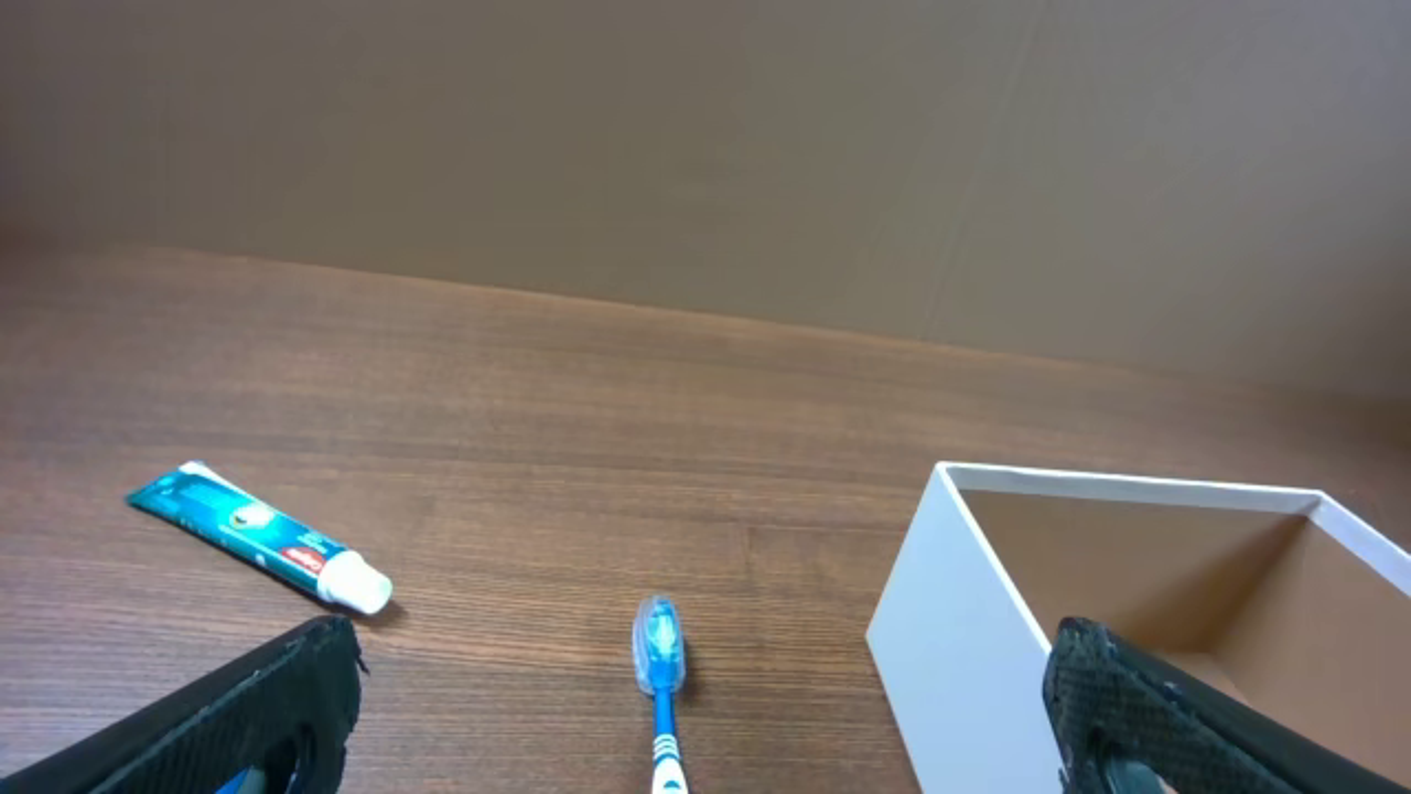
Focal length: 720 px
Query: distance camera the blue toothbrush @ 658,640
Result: 286 millimeters
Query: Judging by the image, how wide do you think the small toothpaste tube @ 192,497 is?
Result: 23 millimeters
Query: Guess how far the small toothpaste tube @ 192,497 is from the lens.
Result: 323 millimeters
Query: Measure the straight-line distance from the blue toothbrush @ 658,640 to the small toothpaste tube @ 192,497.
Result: 224 millimeters
